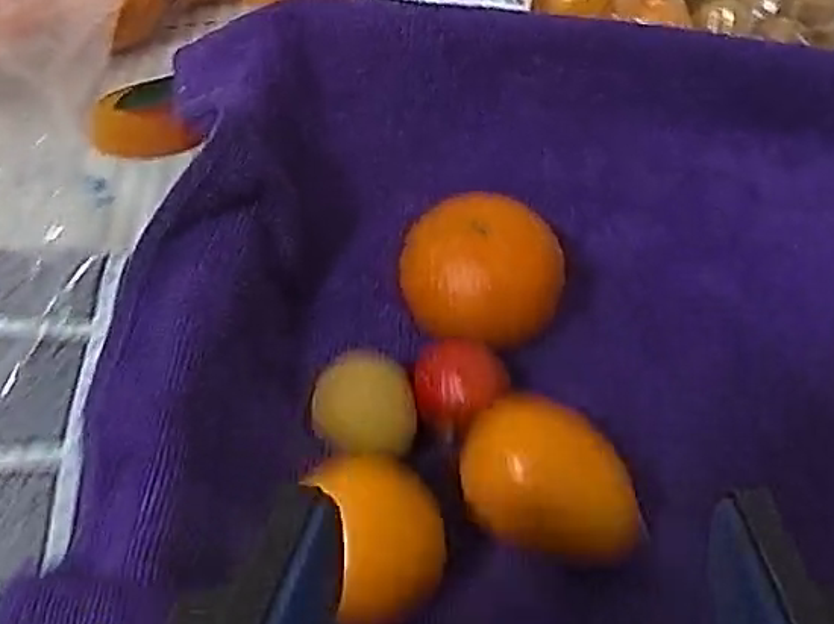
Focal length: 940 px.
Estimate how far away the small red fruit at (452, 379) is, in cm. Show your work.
True span: about 2.2 cm
Endpoints: (417, 407), (489, 350)
Span in the image = sqrt((489 - 417)^2 + (407 - 350)^2) = 92 px
Distance = focal length * true span / span in the image = 940 * 2.2 / 92 = 22.5 cm
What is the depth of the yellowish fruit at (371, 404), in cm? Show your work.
True span: about 2.4 cm
Endpoints: (310, 402), (414, 406)
Span in the image = sqrt((414 - 310)^2 + (406 - 402)^2) = 104 px
Distance = focal length * true span / span in the image = 940 * 2.4 / 104 = 21.7 cm
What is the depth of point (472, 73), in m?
0.29
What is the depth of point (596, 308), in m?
0.26
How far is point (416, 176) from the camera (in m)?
0.28
